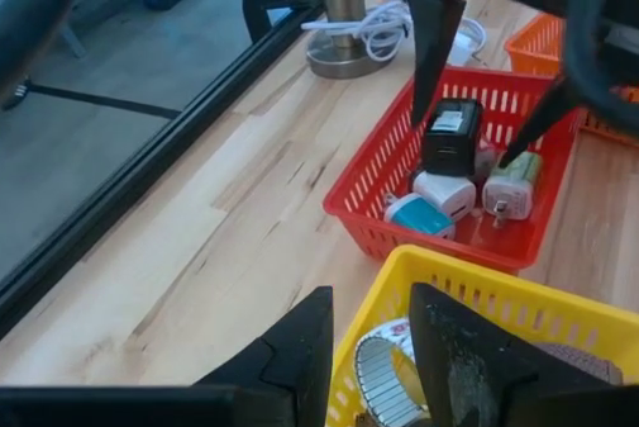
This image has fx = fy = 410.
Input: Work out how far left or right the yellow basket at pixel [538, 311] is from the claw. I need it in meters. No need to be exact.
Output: right: 0.08
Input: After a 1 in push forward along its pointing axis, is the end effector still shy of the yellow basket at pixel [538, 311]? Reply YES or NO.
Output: YES
